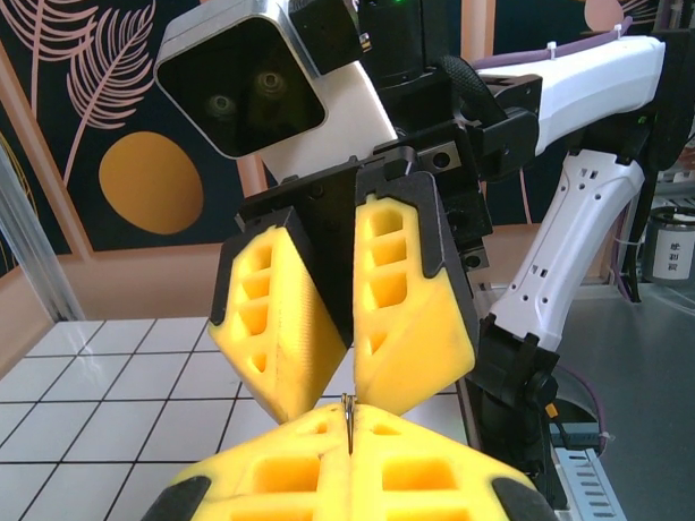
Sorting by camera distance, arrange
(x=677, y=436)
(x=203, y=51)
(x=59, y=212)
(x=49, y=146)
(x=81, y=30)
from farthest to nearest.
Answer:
(x=59, y=212), (x=49, y=146), (x=81, y=30), (x=677, y=436), (x=203, y=51)

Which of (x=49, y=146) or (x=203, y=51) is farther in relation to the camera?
(x=49, y=146)

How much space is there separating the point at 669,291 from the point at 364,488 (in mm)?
830

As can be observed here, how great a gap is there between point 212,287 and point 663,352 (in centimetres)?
72.3

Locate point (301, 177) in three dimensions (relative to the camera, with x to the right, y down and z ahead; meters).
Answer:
(-0.018, -0.031, 0.170)

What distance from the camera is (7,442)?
1.896 feet

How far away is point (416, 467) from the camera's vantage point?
0.072 meters

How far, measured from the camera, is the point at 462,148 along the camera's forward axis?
0.163 meters

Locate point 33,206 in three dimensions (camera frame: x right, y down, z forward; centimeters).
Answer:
(-55.5, -9.5, 77.8)

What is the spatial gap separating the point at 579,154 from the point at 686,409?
349 millimetres

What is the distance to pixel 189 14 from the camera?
13.9 centimetres

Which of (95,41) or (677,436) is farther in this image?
(95,41)

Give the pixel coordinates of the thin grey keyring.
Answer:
(348,415)

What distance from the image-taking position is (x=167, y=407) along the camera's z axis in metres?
0.609

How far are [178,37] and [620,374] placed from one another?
0.643 m

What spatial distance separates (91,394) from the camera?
2.109ft

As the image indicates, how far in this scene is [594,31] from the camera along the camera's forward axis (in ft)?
1.955

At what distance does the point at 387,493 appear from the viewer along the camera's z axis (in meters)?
0.061
